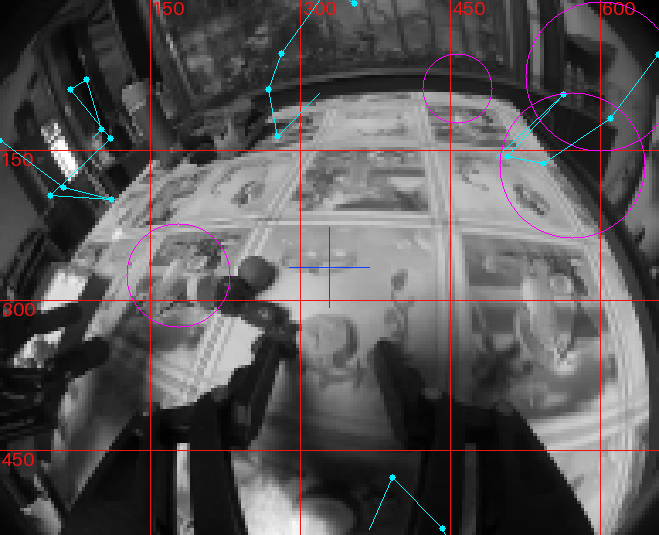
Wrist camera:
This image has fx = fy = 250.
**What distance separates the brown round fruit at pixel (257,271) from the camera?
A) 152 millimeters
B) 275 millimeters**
A

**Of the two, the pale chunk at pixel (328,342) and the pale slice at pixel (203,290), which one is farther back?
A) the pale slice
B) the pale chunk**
A

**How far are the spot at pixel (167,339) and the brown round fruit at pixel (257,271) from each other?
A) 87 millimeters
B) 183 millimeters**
A

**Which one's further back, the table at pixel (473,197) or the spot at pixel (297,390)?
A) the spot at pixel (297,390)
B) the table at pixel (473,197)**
B

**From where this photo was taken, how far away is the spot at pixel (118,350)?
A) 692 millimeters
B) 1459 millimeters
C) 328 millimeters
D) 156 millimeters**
D

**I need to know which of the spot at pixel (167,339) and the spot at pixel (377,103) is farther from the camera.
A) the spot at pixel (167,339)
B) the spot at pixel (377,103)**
B

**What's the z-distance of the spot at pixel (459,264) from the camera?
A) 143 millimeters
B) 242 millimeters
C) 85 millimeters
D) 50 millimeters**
A

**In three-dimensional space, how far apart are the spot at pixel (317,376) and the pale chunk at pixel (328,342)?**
19 millimeters

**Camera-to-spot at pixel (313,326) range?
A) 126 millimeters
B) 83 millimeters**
A

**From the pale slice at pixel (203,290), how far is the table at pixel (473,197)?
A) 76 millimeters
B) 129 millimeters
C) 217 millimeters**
C

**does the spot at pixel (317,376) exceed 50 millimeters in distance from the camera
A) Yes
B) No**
A

